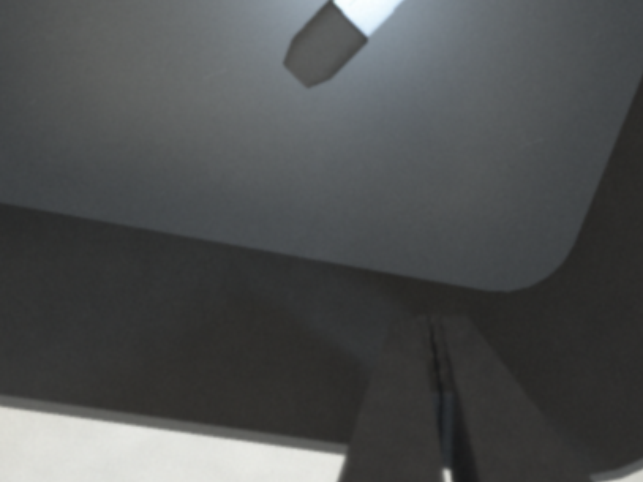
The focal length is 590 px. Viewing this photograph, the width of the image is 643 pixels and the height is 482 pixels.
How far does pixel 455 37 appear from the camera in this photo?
15.2 centimetres

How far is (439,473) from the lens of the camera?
75mm

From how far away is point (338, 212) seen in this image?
0.178 meters

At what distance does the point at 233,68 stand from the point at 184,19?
0.017 m

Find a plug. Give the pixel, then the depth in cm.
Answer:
(343, 24), 14.0 cm

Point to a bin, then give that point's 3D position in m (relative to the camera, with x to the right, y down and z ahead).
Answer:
[455,165], at (0.039, -0.022, 0.169)

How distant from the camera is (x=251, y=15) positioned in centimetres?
15.4

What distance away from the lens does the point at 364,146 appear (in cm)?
16.8

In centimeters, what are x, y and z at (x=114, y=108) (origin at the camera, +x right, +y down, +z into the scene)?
(-5.7, -3.7, 16.8)

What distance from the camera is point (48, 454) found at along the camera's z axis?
0.767 feet

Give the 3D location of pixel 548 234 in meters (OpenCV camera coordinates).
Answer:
(0.070, -0.002, 0.177)

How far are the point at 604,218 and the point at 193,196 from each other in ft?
0.392

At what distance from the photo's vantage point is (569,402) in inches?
5.52

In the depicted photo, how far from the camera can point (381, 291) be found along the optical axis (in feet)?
0.576
